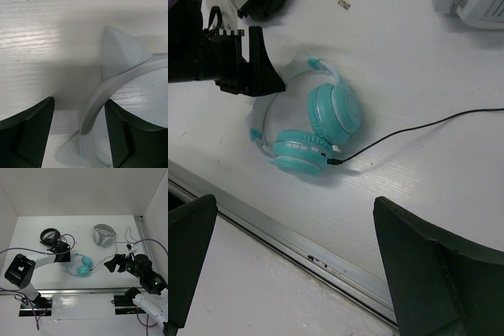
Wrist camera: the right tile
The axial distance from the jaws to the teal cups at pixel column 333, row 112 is 19.8 centimetres.
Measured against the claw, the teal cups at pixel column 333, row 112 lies right.
